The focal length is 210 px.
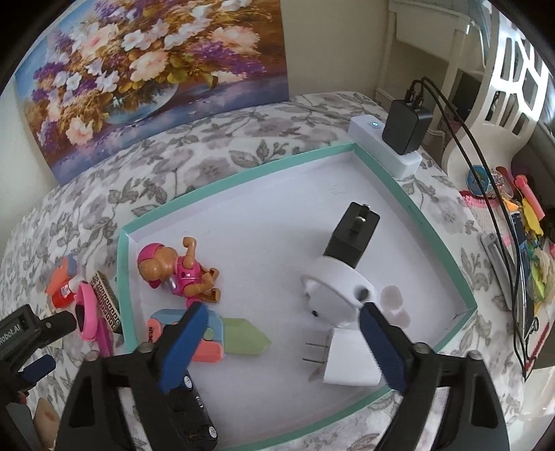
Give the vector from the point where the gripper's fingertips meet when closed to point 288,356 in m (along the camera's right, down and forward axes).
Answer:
(0.004, 0.052, 0.023)

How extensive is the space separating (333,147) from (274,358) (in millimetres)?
224

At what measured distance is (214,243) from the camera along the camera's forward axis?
202 millimetres

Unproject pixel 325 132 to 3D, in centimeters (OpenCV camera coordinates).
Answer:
(6.7, -17.1, 28.8)

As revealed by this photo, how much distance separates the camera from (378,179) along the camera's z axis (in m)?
0.219

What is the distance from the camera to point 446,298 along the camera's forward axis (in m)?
0.163

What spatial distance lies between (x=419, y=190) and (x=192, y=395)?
328mm

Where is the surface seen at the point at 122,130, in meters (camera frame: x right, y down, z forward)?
(-0.315, -0.226, 0.290)

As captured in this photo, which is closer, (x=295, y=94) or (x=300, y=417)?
(x=300, y=417)

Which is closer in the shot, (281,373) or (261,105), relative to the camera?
(281,373)

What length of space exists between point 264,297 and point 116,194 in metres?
0.284

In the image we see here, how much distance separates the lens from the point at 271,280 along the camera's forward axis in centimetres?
18.3

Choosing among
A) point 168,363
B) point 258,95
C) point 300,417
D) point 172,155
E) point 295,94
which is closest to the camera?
point 168,363

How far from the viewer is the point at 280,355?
0.503 feet

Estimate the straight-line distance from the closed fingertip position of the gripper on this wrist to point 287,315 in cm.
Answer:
4.5

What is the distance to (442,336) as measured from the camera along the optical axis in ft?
0.459

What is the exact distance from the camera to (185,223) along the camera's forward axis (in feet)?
0.703

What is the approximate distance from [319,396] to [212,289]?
125 millimetres

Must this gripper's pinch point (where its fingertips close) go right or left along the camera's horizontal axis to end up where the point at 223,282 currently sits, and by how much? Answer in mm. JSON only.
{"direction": "left", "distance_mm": 52}

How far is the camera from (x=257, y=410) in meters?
0.131

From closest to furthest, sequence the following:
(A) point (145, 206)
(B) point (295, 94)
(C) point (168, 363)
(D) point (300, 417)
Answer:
(C) point (168, 363)
(D) point (300, 417)
(A) point (145, 206)
(B) point (295, 94)

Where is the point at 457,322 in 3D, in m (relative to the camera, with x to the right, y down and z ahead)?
(0.166, 0.073, 0.139)

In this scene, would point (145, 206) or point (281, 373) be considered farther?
point (145, 206)

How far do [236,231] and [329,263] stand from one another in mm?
105

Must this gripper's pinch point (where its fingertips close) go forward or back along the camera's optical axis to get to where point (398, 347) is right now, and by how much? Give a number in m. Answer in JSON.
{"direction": "back", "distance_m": 0.066}

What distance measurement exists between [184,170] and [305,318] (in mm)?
243

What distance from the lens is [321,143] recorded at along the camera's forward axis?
27.1 cm
